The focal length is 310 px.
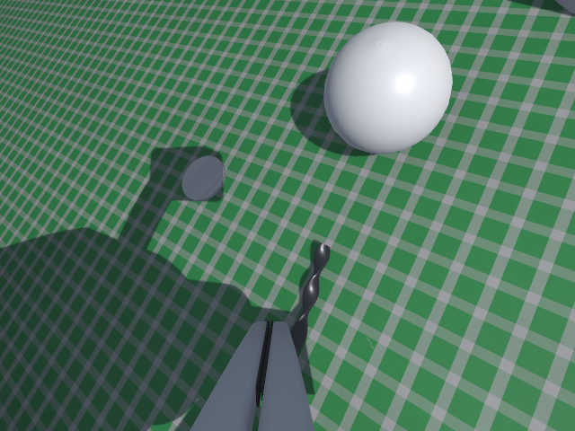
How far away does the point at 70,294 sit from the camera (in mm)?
161

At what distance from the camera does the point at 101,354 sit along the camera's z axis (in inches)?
5.58

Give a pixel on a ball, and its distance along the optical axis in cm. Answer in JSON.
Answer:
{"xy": [388, 87], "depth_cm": 9.1}

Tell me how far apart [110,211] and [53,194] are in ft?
0.180

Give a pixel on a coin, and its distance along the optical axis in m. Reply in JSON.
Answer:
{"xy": [203, 178], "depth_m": 0.153}

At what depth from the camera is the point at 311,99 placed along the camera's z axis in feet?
0.488

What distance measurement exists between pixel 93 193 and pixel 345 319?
0.521ft

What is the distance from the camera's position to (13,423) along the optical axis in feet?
0.479

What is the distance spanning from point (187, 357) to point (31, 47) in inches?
12.52

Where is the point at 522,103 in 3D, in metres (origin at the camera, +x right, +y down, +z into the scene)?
(0.086, -0.041, 0.114)

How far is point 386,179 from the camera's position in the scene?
12.2cm

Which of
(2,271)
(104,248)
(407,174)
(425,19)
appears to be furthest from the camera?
(2,271)

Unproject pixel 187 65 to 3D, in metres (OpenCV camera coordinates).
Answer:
(-0.061, -0.092, 0.191)

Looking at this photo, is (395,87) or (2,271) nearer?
(395,87)

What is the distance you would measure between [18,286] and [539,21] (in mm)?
283

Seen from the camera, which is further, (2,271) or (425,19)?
(2,271)

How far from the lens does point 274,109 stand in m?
0.155

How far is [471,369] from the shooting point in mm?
94

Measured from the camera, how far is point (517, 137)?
0.111m
